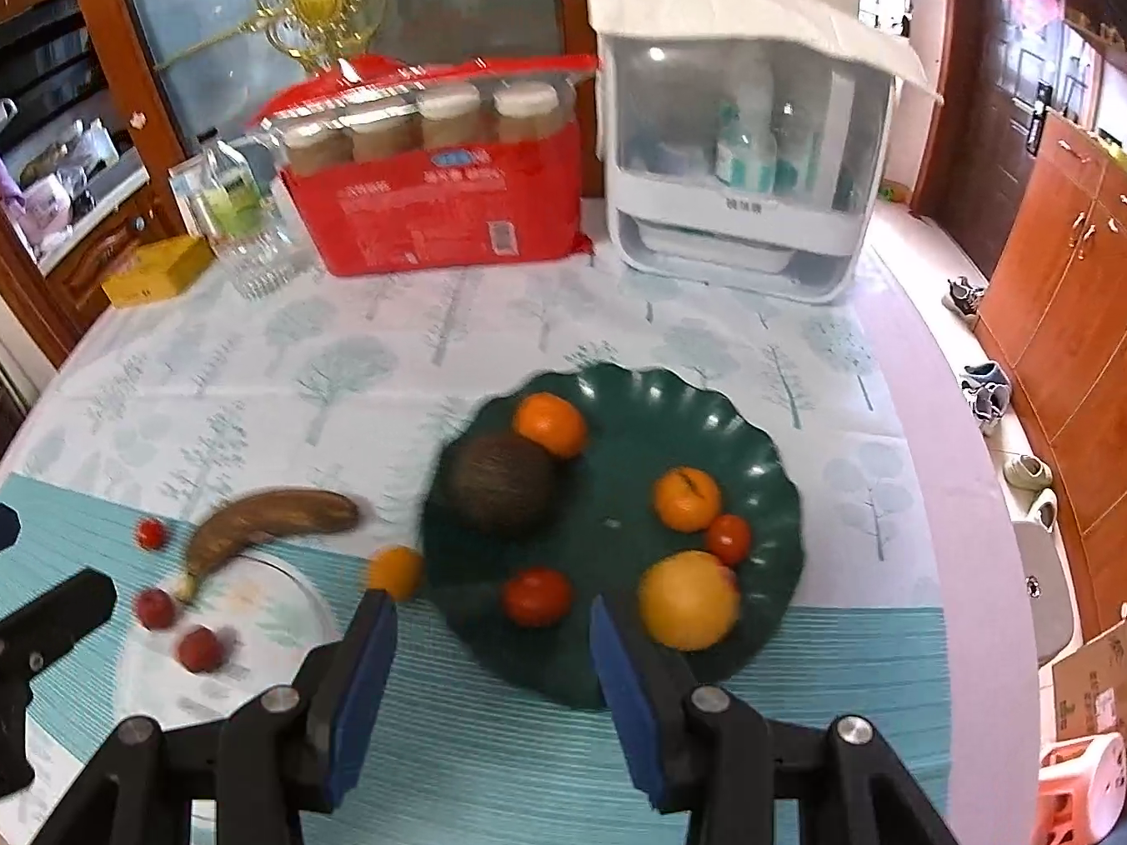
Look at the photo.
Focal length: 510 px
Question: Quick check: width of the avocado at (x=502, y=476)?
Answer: The avocado at (x=502, y=476): about 6 centimetres.

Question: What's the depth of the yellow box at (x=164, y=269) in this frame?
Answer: It's roughly 56 centimetres from the lens.

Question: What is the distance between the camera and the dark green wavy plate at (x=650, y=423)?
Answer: 35 centimetres.

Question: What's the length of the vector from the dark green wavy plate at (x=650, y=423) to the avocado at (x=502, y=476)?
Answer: It's about 13 centimetres.

